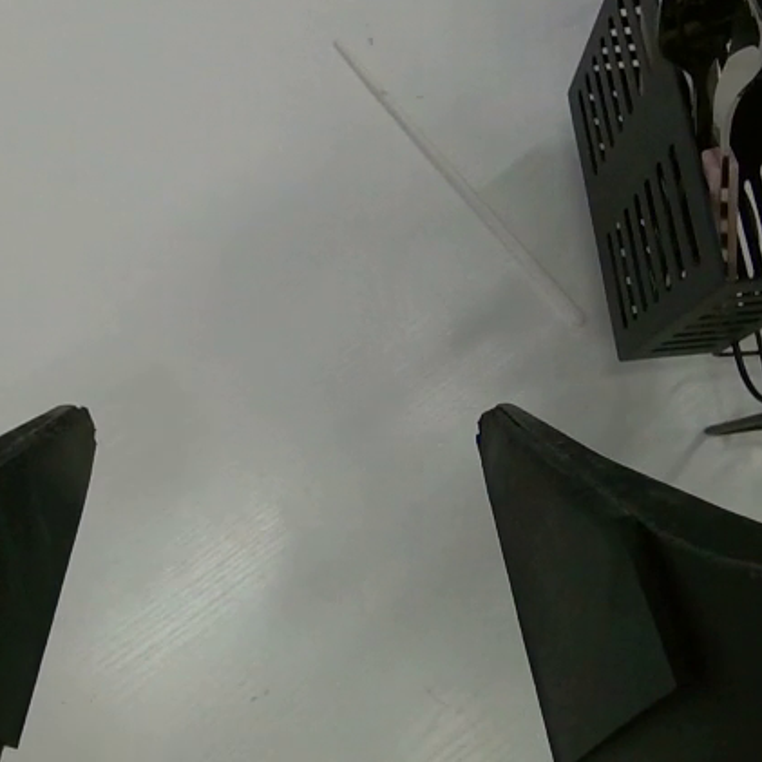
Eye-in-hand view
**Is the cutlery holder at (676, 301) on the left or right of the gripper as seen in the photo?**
Pretty sure it's right.

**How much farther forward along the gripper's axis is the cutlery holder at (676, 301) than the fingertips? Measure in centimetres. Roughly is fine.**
Still 10cm.

